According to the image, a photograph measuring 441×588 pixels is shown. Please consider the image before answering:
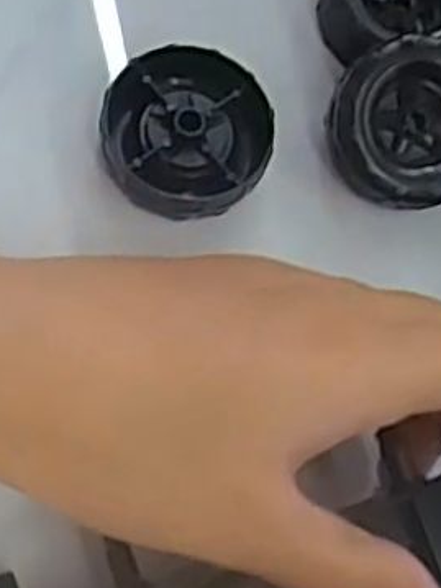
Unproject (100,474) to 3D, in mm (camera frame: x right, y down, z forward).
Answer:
(-24, 36, 194)

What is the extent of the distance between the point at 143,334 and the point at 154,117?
9.9 cm

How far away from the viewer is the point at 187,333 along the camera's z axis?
7.64 inches

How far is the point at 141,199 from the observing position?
0.270 metres

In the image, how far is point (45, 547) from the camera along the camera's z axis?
0.231 metres

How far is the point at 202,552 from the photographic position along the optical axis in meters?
0.200

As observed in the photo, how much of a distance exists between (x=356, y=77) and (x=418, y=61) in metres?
0.017

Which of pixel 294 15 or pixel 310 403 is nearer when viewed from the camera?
pixel 310 403

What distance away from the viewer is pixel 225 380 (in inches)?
7.57

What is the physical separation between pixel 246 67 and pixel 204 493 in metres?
0.132

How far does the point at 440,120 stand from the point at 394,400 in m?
0.105

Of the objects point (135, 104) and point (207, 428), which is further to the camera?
point (135, 104)

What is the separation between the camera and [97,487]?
195 millimetres

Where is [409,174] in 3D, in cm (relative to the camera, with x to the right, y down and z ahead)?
(5.2, -3.3, 27.5)

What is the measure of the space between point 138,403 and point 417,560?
7.4 centimetres

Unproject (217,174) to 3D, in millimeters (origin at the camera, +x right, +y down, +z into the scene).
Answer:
(-1, -33, 274)

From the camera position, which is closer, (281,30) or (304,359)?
(304,359)

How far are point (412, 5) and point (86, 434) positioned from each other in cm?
18.1

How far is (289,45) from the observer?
0.296 metres

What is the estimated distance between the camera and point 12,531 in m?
0.233

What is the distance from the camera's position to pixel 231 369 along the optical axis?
0.193 meters
